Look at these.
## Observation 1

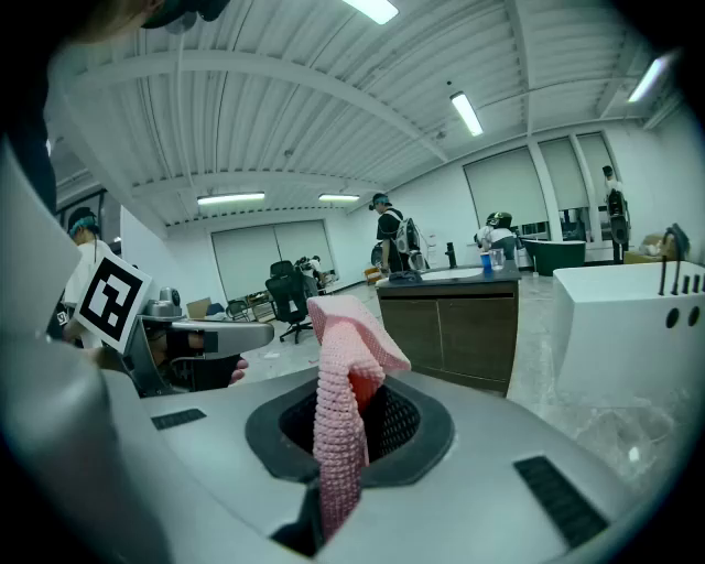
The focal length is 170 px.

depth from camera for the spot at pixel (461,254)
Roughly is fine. 3.6 m.
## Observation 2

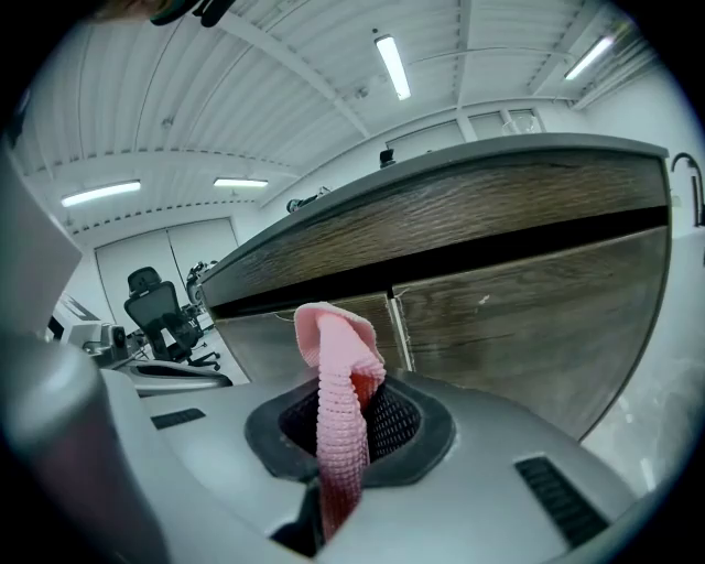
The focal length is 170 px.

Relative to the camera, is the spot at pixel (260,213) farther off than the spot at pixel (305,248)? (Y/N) Y.
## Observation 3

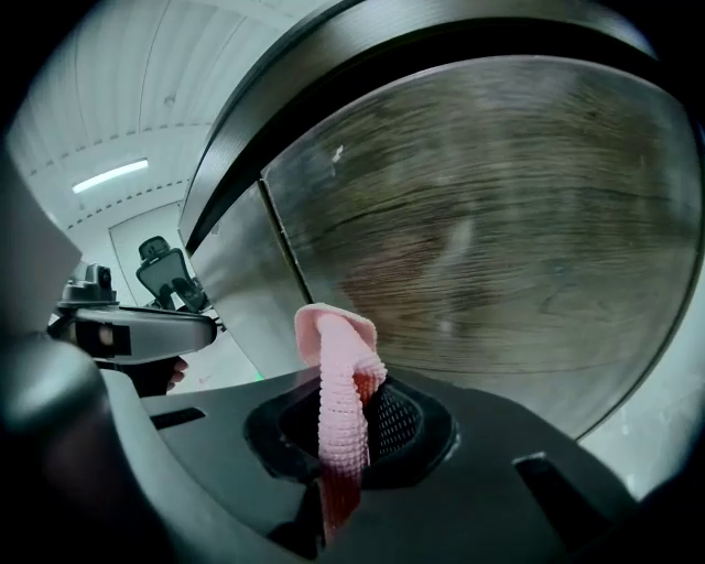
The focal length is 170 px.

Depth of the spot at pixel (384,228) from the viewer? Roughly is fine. 0.1 m.
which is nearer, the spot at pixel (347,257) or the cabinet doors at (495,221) The cabinet doors at (495,221).
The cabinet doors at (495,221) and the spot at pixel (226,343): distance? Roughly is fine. 1.8 m.
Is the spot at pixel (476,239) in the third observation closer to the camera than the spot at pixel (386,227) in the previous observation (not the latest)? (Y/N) Y.
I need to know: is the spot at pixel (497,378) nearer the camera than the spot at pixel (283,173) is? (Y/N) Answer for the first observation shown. Y.
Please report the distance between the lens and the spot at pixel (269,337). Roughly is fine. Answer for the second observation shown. 0.2 m.
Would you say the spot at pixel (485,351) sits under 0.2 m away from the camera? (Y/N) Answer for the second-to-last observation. Y.
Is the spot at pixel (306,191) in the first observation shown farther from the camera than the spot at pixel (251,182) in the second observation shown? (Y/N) Y.
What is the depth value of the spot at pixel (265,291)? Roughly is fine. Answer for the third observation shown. 0.2 m.
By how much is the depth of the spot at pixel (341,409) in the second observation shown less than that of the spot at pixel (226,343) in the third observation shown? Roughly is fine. 1.2 m.
